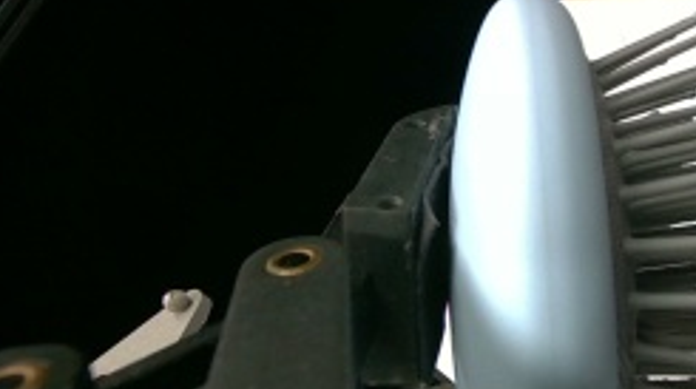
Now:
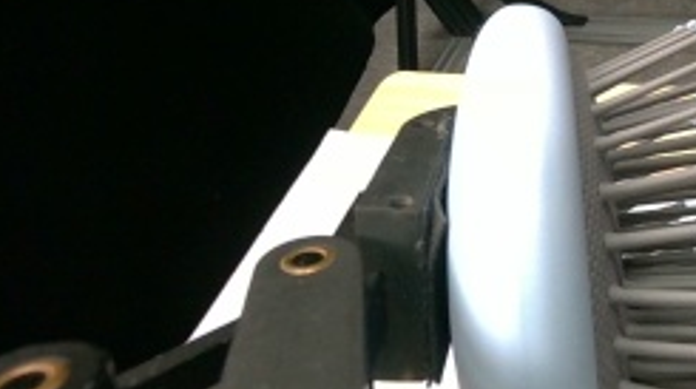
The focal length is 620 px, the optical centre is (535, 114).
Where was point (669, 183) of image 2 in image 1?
moved
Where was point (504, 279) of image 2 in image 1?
moved
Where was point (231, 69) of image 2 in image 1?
out of view
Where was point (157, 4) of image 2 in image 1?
out of view
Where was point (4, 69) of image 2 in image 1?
out of view
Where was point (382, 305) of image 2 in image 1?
on the gripper
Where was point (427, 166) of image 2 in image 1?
on the gripper
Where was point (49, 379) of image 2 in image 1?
on the gripper
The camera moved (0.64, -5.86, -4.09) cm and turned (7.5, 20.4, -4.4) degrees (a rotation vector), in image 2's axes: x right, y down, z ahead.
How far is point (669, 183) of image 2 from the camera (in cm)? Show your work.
Match in image 1: it moved, so can't triangulate
Estimated depth ≈ 8.7 cm
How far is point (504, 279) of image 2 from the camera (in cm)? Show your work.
Match in image 1: it moved, so can't triangulate
Estimated depth ≈ 6.7 cm
